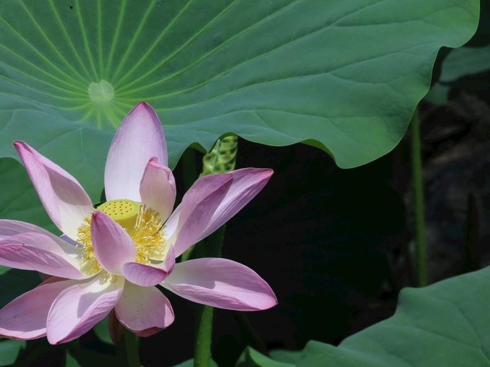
Q: Depth estimate for the yellow seed pod, please. In mm, please. Tell me briefly.
A: 491mm, roughly.
Q: In this picture, how far from the camera is the lotus flower? In mm, please. Tell me briefly.
A: It's about 450mm away.
